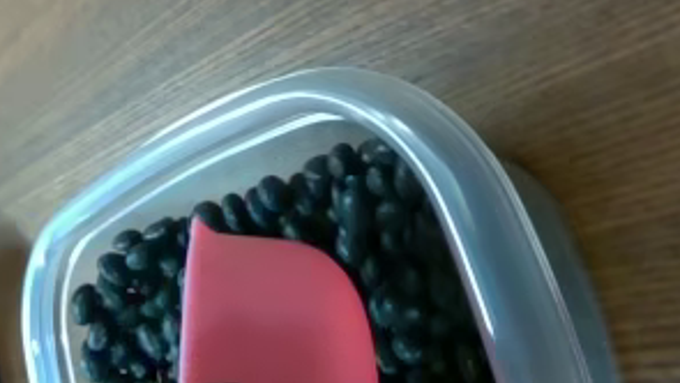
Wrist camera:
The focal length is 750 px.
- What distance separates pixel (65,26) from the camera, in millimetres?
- ~328 millimetres
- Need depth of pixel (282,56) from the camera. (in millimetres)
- ~248 millimetres
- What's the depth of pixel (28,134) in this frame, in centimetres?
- ~35.4 centimetres
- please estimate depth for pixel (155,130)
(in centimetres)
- ~29.2 centimetres
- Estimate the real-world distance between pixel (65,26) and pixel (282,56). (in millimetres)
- ~137 millimetres
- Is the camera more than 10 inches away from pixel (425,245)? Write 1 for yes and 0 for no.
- 0
